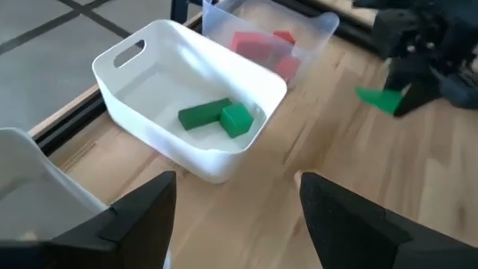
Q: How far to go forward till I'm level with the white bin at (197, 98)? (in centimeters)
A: 30.6 cm.
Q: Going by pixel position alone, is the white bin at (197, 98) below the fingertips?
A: No.
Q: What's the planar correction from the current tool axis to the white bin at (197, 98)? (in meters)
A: 0.040 m left, 0.034 m down.
